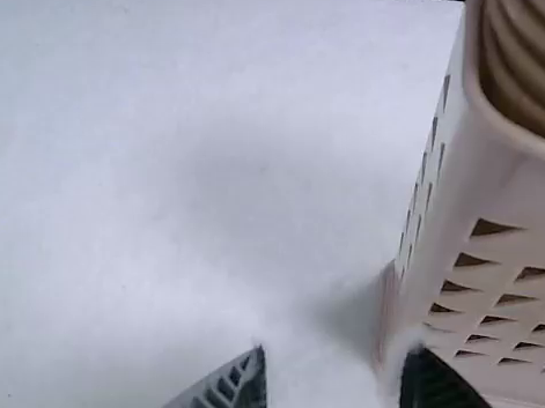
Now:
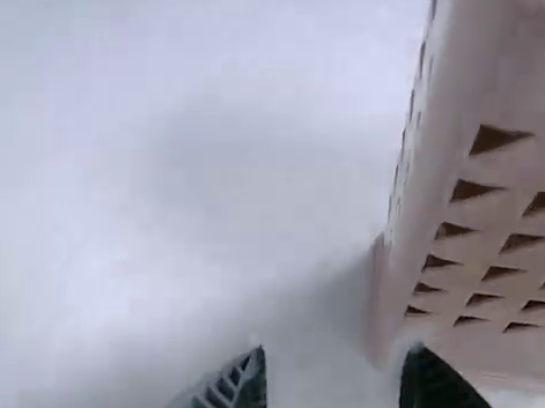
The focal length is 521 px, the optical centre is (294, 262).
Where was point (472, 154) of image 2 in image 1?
[472, 236]
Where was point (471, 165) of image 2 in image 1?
[471, 244]
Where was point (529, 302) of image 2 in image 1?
[520, 343]
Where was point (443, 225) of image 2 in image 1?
[446, 283]
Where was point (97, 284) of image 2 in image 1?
[133, 300]
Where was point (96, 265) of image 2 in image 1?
[131, 281]
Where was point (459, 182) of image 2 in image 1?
[461, 254]
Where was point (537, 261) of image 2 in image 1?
[526, 314]
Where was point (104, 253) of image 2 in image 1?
[139, 271]
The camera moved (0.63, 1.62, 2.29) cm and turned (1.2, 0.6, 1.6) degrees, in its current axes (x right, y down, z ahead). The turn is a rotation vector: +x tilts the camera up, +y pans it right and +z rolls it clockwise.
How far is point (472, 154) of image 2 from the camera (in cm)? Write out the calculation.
In image 1: (472, 236)
Lens distortion: small
With the camera's turn undone = (472, 236) rotated by (-1.2, -0.6, -1.6) degrees = (465, 242)
Disparity in y = 242 - 154 = 88 px
Pixels from centre = 242 - 262 = -20 px
Depth = (focal length * move down - pixels from centre * move ahead) / disparity = (521 * 1.62 - (-20) * 2.29) / 88 = (844.02 - (-45.8)) / 88 = 889.82 / 88 = 10.1 cm
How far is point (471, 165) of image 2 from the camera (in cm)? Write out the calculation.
In image 1: (471, 244)
Lens distortion: small
With the camera's turn undone = (471, 244) rotated by (-1.2, -0.6, -1.6) degrees = (464, 250)
Disparity in y = 250 - 165 = 85 px
Pixels from centre = 250 - 262 = -12 px
Depth = (focal length * move down - pixels from centre * move ahead) / disparity = (521 * 1.62 - (-12) * 2.29) / 85 = (844.02 - (-27.48)) / 85 = 871.5 / 85 = 10.3 cm
